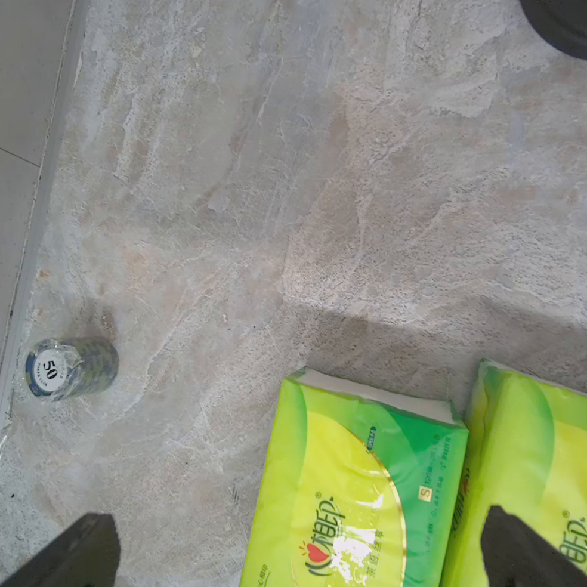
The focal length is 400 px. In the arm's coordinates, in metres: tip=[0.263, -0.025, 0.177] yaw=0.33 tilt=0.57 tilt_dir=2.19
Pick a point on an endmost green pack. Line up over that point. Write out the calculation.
Endmost green pack: pixel (353, 516)
Spot straight below the gripper: (339, 430)
Error right in the picture ≈ 0.006 m
Error up in the picture ≈ -0.037 m
Picture right, in the arm's axes = (cos(yaw), sin(yaw)) = (cos(0.33), sin(0.33)) = (0.946, 0.324)
Picture up, in the arm's axes = (-sin(yaw), cos(yaw)) = (-0.324, 0.946)
Move = error right × picture right + error up × picture up = 0.006 × (0.946, 0.324) + (-0.037) × (-0.324, 0.946) = (0.018, -0.033) m
Target = tip + move = (0.263, -0.025) + (0.018, -0.033) = (0.281, -0.058) m
Length of the move = √(0.018² + (-0.033)²) = 0.038 m
Lined up already (within 0.02 m)? 0.038 ≥ 0.02, so no
